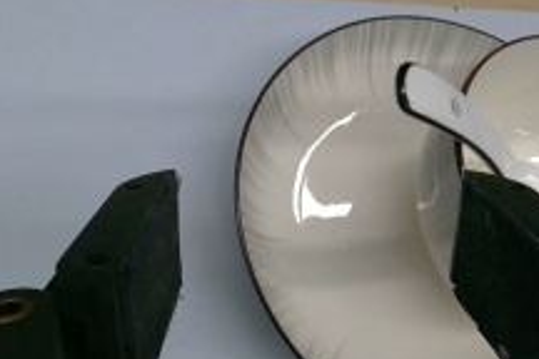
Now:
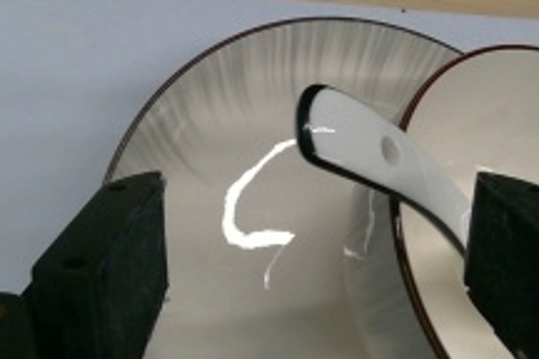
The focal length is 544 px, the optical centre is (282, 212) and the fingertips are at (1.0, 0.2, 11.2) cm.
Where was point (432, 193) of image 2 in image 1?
[486, 142]
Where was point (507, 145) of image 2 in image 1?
out of view
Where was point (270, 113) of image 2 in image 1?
[352, 92]
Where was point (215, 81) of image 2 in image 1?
[313, 66]
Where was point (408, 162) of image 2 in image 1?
[469, 116]
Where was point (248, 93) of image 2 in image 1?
[335, 76]
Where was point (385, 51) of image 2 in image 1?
[443, 41]
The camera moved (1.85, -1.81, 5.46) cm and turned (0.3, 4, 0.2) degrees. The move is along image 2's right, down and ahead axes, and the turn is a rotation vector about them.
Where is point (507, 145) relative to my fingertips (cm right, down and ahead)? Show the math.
Match in image 1: out of view, so can't triangulate
Estimated depth ≈ 16.7 cm
Right of the camera = (x − centre x) × depth ÷ focal length = (507 − 282) × 16.7 ÷ 544 = 6.9 cm
Down from the camera = (y − centre y) × depth ÷ focal length = (145 − 212) × 16.7 ÷ 544 = -2.1 cm
Offset = (right, down, depth) − fingertips = (6.9, -2.1, 16.7) − (1.0, 0.2, 11.2) = (5.9, -2.3, 5.5) cm
Between the fingers? no
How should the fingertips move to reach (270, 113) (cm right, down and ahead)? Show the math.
Match in image 1: (352, 92)
Lens distortion: small
With the camera's turn undone = (352, 92) rotated by (-0.3, -4, -0.2) degrees = (313, 96)
Shift in x = 313 − 270 = 43 px
Pixels from centre = 313 − 282 = 31 px
Depth = (focal length × move right − pixels from centre × move ahead) ÷ shift = (544 × 1.85 − 31 × 5.46) ÷ 43 = (1006.4 − 169.26) ÷ 43 = 837.14 ÷ 43 = 19.5 cm
Right of the camera = (x − centre x) × depth ÷ focal length = (270 − 282) × 19.5 ÷ 544 = -0.4 cm
Down from the camera = (y − centre y) × depth ÷ focal length = (113 − 212) × 19.5 ÷ 544 = -3.5 cm
Offset = (right, down, depth) − fingertips = (-0.4, -3.5, 19.5) − (1.0, 0.2, 11.2) = (-1.4, -3.7, 8.3) cm
Between the fingers? no
